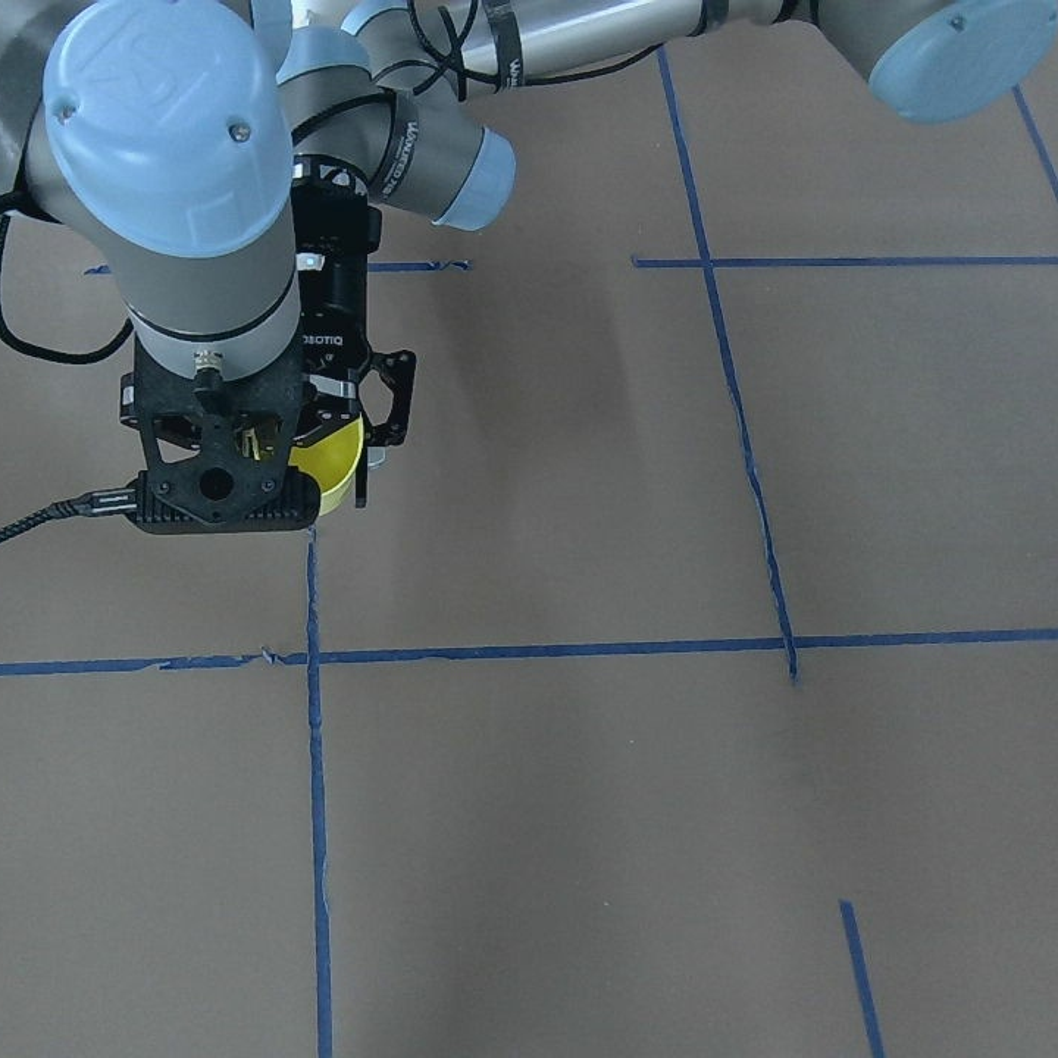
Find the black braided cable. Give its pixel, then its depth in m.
(102, 501), 0.446 m
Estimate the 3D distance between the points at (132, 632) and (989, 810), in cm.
70.6
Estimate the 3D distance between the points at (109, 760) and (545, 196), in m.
0.70
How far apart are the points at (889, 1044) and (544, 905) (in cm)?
26.3
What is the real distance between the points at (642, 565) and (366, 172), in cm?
40.8
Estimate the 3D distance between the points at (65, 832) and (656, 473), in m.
0.58
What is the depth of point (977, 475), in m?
0.93
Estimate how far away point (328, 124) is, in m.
0.68
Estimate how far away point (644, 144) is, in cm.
107.7
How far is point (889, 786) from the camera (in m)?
0.81
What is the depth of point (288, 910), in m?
0.76
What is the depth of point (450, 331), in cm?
97.1
